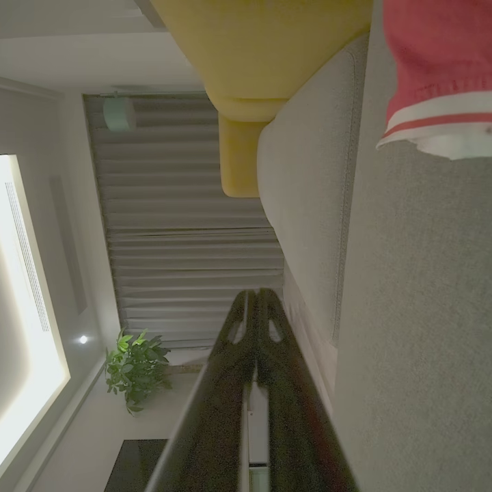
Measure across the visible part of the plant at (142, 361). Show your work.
Physical size ≈ 69.2 cm
Edge pixels: (108, 389), (162, 347)
Size in the image = √((162 - 108)² + (389 - 347)²) = 68 px
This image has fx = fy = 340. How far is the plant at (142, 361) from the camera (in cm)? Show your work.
Distance = focal length × physical size / size in the image = 340 × 69.2 / 68 = 346.0 cm
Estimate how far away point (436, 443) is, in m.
0.20
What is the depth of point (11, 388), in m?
2.74
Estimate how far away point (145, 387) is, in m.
3.50
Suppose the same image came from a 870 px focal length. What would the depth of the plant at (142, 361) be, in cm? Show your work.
Distance = focal length × physical size / size in the image = 870 × 69.2 / 68 = 885.4 cm
